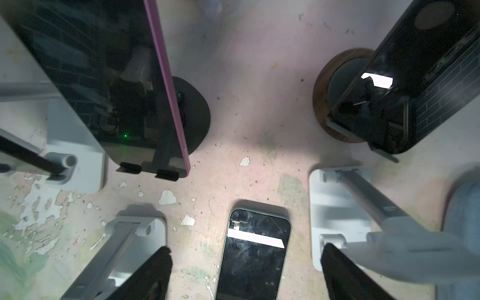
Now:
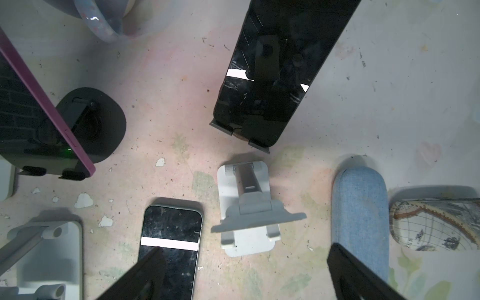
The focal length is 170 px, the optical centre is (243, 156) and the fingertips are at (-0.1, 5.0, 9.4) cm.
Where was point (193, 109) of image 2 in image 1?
[284, 102]
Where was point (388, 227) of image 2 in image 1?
out of view
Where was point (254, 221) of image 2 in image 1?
[435, 264]
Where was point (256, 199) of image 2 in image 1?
[417, 230]
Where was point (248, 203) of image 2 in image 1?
[408, 234]
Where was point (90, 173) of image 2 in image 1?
[186, 174]
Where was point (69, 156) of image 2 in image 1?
[168, 155]
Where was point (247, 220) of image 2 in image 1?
[424, 261]
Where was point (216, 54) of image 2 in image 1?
[314, 34]
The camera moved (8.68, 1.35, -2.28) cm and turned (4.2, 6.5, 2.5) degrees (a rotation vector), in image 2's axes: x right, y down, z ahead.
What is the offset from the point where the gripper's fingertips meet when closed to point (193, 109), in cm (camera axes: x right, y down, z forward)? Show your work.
In image 1: (284, 102)
Lens distortion: small
Corrected for the turn = (284, 102) rotated by (-4.2, -6.5, -2.5) degrees = (261, 115)
Shift in x = 261 - 193 = 68 px
Pixels from centre = 261 - 243 = 18 px
Depth = (focal length * move right - pixels from centre * move ahead) / shift = (170 * 8.68 - 18 * (-2.28)) / 68 = (1475.6 - (-41.04)) / 68 = 1516.64 / 68 = 22.3 cm
Right of the camera ≈ -6.6 cm
Down from the camera ≈ -5.8 cm
Offset = (right, down, depth) - fingertips = (-6.6, -5.8, 22.3) - (-0.1, 5.0, 9.4) = (-6.5, -10.8, 12.9) cm
Between the fingers? no
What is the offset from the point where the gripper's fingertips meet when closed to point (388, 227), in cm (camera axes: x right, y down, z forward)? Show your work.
In image 1: out of view, so can't triangulate
Depth by eye ≈ 20.9 cm
Right of the camera ≈ 17.9 cm
Down from the camera ≈ 8.1 cm
Offset = (right, down, depth) - fingertips = (17.9, 8.1, 20.9) - (-0.1, 5.0, 9.4) = (18.0, 3.1, 11.5) cm
Between the fingers? no
